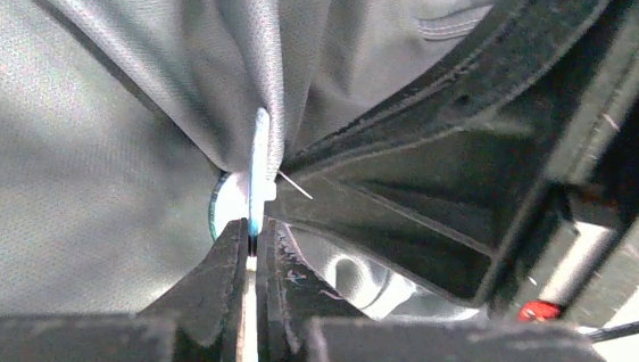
Check whether the distance from the camera to the brooch seen at column 257, row 165 is below 300 millimetres. Reply YES or NO.
YES
What distance is the spot at column 21, row 161 from the camera at, in millimeters?
Estimated at 132 millimetres.
How far away from the viewer does the spot at column 247, row 24 sit, in millimeters?
About 146 millimetres.
Say the depth of the spot at column 19, row 117. Use millimeters.
Roughly 132 millimetres from the viewpoint.
Compute the depth of the spot at column 260, row 231 in camera coordinates. Use millimeters.
Estimated at 127 millimetres.
